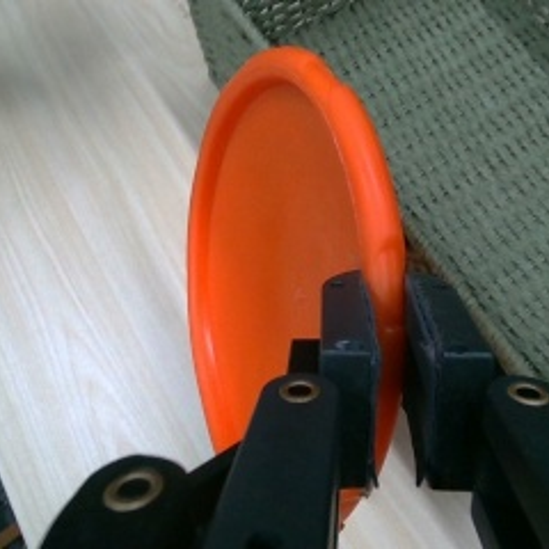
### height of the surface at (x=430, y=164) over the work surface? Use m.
~0.000 m

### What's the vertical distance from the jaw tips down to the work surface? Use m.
~0.211 m

